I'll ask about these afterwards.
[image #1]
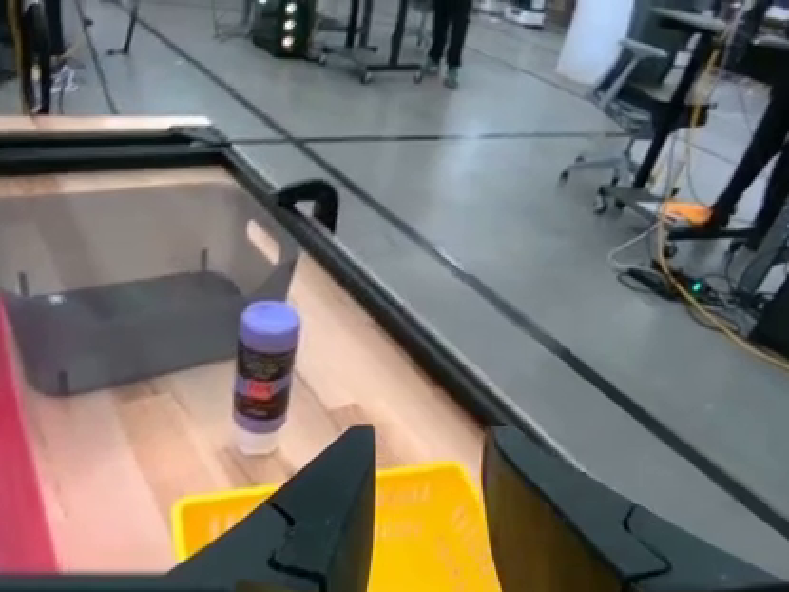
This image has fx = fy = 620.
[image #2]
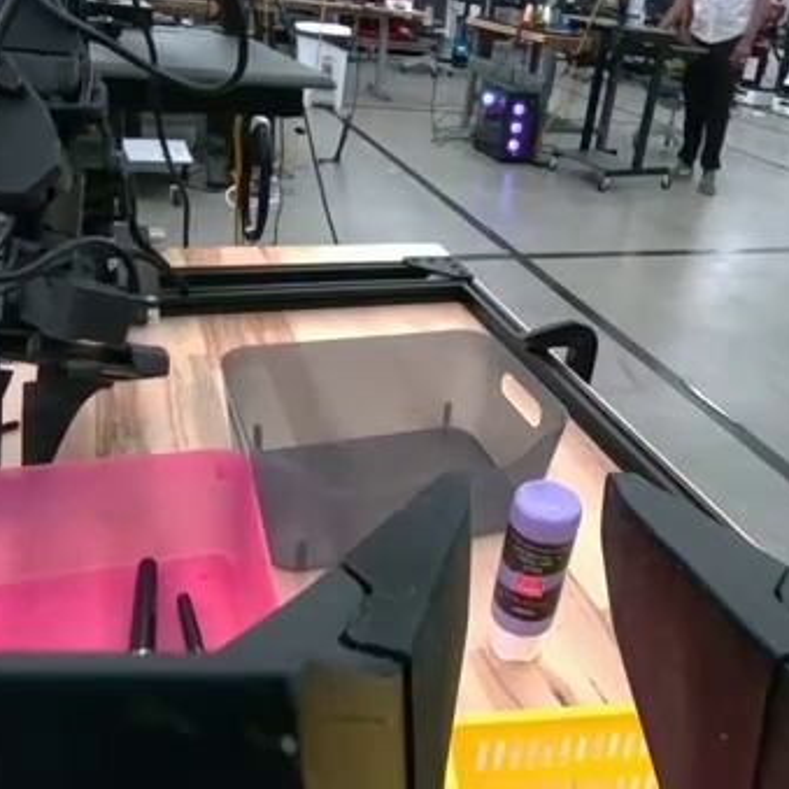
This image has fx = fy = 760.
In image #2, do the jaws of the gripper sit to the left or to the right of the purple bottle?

Left

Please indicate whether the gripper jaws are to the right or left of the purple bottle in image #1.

Right

